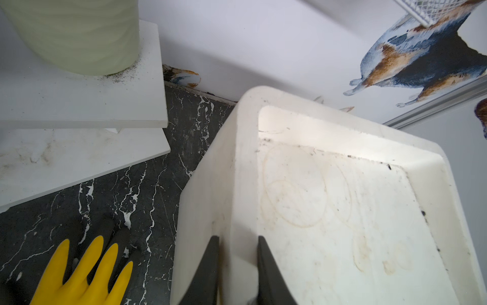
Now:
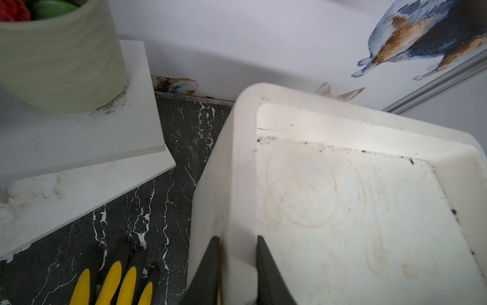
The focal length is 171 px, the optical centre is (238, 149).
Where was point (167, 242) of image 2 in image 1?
[152, 225]
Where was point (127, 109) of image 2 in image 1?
[136, 82]
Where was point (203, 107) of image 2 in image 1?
[203, 101]
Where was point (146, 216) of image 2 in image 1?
[134, 196]
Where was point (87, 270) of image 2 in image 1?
[66, 240]
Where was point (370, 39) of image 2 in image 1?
[362, 62]
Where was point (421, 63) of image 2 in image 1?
[404, 91]
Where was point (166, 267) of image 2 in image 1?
[148, 249]
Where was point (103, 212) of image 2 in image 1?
[90, 186]
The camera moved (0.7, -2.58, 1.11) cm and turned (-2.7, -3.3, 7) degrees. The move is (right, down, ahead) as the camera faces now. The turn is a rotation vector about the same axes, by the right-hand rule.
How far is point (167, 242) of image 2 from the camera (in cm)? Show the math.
Same point in image 1: (152, 225)
Lens distortion: small, but non-square pixels can throw off triangulation
Depth by eye ≈ 28.7 cm
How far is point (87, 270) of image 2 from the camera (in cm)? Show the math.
Same point in image 1: (66, 240)
Lens distortion: small, but non-square pixels can throw off triangulation
Depth by eye ≈ 22.9 cm
